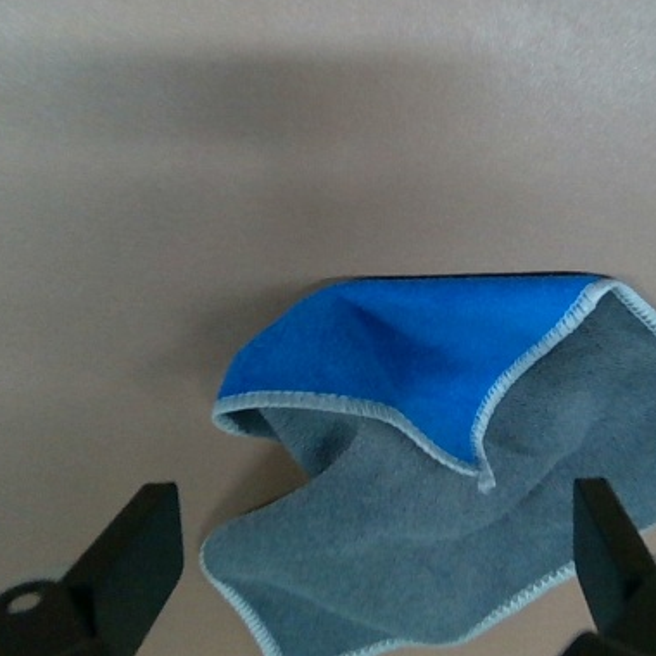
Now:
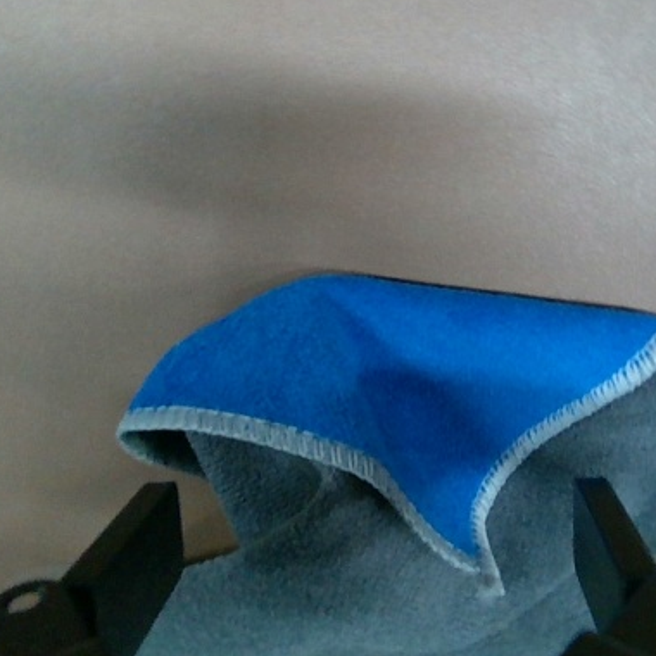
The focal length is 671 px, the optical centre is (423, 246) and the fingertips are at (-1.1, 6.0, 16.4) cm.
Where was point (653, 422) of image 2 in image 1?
[595, 351]
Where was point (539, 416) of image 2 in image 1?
[510, 360]
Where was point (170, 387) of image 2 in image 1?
[243, 379]
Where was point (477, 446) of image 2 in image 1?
[469, 388]
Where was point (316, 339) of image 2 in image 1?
[340, 330]
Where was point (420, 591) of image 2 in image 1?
[440, 493]
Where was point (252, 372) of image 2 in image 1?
[299, 360]
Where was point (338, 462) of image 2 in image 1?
[367, 413]
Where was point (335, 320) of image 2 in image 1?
[351, 315]
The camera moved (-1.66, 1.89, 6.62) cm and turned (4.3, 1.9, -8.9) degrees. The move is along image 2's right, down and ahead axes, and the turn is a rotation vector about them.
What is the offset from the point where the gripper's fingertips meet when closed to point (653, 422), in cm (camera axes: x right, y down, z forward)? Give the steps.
In image 1: (595, 351)
Lens distortion: small
Without the rotation = (595, 351) rotated by (-4.3, -1.9, 8.9) degrees = (552, 426)
Shift in x = 552 − 653 = -101 px
Pixels from centre = 552 − 423 = 129 px
Depth = (focal length × move right − pixels from centre × move ahead) / shift = (671 × (-1.66) − 129 × 6.62) / (-101) = (-1113.86 − 853.98) / (-101) = -1967.84 / (-101) = 19.5 cm
Right of the camera = (x − centre x) × depth / focal length = (653 − 423) × 19.5 / 671 = 6.7 cm
Down from the camera = (y − centre y) × depth / focal length = (422 − 246) × 19.5 / 671 = 5.1 cm
Offset = (right, down, depth) − fingertips = (6.7, 5.1, 19.5) − (-1.1, 6.0, 16.4) = (7.8, -0.9, 3.1) cm
Would closing now pinch that exact spot? no
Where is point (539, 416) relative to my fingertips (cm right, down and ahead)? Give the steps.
In image 1: (510, 360)
Lens distortion: small
Without the rotation = (510, 360) rotated by (-4.3, -1.9, 8.9) degrees = (466, 423)
Shift in x = 466 − 539 = -73 px
Pixels from centre = 466 − 423 = 43 px
Depth = (focal length × move right − pixels from centre × move ahead) / shift = (671 × (-1.66) − 43 × 6.62) / (-73) = (-1113.86 − 284.66) / (-73) = -1398.52 / (-73) = 19.2 cm
Right of the camera = (x − centre x) × depth / focal length = (539 − 423) × 19.2 / 671 = 3.3 cm
Down from the camera = (y − centre y) × depth / focal length = (416 − 246) × 19.2 / 671 = 4.9 cm
Offset = (right, down, depth) − fingertips = (3.3, 4.9, 19.2) − (-1.1, 6.0, 16.4) = (4.4, -1.1, 2.8) cm
Would closing now pinch that exact spot? no
